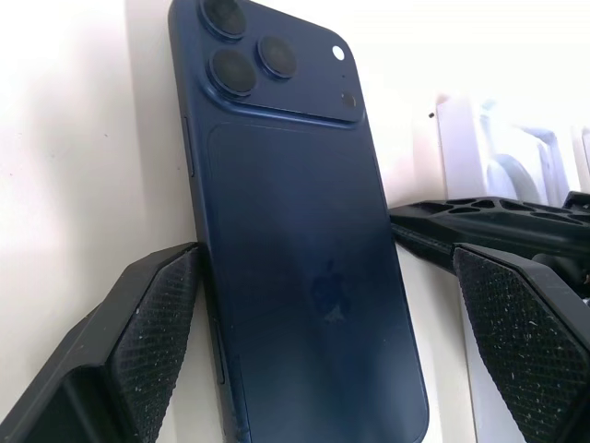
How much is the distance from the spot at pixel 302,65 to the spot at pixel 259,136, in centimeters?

4 centimeters

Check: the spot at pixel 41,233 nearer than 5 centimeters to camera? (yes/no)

no

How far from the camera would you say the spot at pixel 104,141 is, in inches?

4 inches

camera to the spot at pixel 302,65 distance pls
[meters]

0.12 meters

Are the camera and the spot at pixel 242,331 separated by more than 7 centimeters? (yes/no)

yes

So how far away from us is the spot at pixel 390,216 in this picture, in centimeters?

14 centimeters

